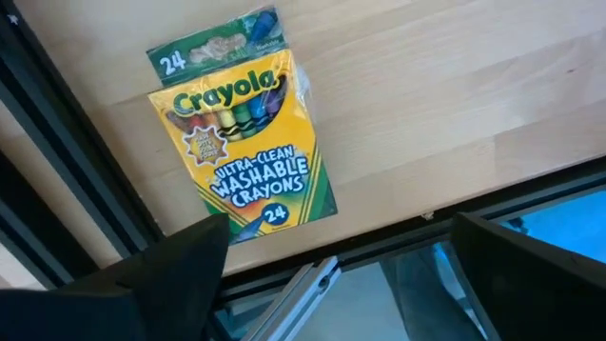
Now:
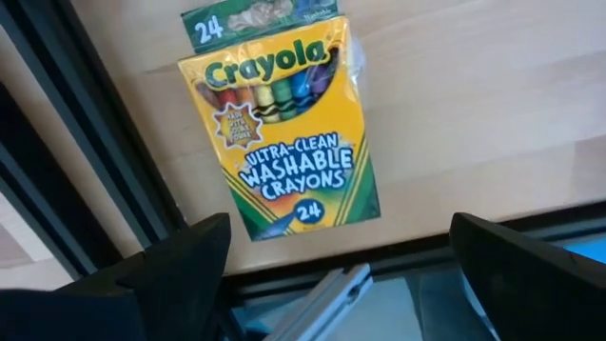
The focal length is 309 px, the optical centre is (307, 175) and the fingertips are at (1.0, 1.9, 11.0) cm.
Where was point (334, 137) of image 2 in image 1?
[290, 149]
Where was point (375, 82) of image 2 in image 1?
[322, 98]
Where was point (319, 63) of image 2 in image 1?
[271, 88]
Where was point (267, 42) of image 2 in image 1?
[225, 74]
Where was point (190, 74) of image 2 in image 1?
[160, 105]
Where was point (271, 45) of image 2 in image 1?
[229, 76]
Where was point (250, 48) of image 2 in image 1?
[211, 79]
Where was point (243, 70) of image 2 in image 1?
[206, 99]
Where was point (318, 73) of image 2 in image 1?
[271, 97]
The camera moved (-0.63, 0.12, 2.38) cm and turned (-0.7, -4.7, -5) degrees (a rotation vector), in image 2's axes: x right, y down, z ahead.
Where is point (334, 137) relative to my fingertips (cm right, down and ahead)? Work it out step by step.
In image 1: (290, 149)
Lens distortion: small
Corrected for the turn = (290, 149) rotated by (0.7, 4.7, 5) degrees = (318, 145)
Shift in x = 318 - 334 = -16 px
Pixels from centre = 318 - 307 = 11 px
Depth = (focal length * move right - pixels from centre * move ahead) / shift = (309 * (-0.63) - 11 * 2.38) / (-16) = (-194.67 - 26.18) / (-16) = -220.85 / (-16) = 13.8 cm
Right of the camera = (x - centre x) * depth / focal length = (334 - 307) * 13.8 / 309 = 1.2 cm
Down from the camera = (y - centre y) * depth / focal length = (137 - 175) * 13.8 / 309 = -1.7 cm
From the fingertips = (right, down, depth) - fingertips = (1.2, -1.7, 13.8) - (1.0, 1.9, 11.0) = (0.2, -3.6, 2.8) cm
Between the fingers? no
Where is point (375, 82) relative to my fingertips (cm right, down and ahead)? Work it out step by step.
In image 1: (322, 98)
Lens distortion: small
Corrected for the turn = (322, 98) rotated by (0.7, 4.7, 5) degrees = (355, 96)
Shift in x = 355 - 375 = -20 px
Pixels from centre = 355 - 307 = 48 px
Depth = (focal length * move right - pixels from centre * move ahead) / shift = (309 * (-0.63) - 48 * 2.38) / (-20) = (-194.67 - 114.24) / (-20) = -308.91 / (-20) = 15.4 cm
Right of the camera = (x - centre x) * depth / focal length = (375 - 307) * 15.4 / 309 = 3.4 cm
Down from the camera = (y - centre y) * depth / focal length = (82 - 175) * 15.4 / 309 = -4.6 cm
From the fingertips = (right, down, depth) - fingertips = (3.4, -4.6, 15.4) - (1.0, 1.9, 11.0) = (2.4, -6.5, 4.4) cm
Between the fingers? no
